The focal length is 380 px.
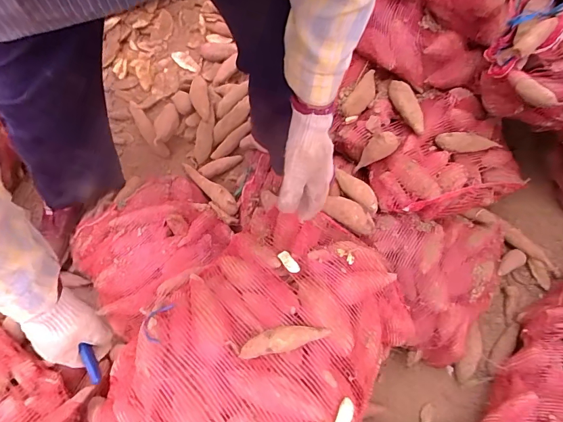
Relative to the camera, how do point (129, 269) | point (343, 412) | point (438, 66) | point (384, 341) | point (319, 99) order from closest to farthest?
point (319, 99) → point (343, 412) → point (384, 341) → point (129, 269) → point (438, 66)

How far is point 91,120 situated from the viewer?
70.8cm

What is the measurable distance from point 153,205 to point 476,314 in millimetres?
762

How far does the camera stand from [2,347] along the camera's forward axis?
0.64 metres

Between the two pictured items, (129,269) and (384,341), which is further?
(129,269)

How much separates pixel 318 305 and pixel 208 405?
23.4cm

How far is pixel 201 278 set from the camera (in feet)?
2.43

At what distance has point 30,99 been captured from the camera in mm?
604

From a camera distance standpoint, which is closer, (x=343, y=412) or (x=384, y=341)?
(x=343, y=412)

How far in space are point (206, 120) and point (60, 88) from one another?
440 millimetres

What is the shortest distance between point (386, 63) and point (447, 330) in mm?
618

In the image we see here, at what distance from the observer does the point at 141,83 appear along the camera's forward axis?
1.10m

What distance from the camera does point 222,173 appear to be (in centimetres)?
102.3

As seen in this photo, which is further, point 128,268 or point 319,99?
point 128,268

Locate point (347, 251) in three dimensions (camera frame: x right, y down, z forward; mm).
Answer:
(122, 74, 698)

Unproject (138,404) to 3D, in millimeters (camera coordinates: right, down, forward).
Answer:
(-230, 311, 609)

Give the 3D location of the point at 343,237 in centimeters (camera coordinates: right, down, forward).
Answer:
(12.5, 5.4, 76.4)

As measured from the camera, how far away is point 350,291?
0.67m

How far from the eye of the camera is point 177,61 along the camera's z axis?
1.14 m

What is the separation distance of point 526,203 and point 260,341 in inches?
34.86

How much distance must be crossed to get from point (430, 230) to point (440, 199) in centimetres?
7.7

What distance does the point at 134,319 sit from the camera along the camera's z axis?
0.75 metres

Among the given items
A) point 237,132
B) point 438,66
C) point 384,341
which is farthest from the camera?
point 237,132
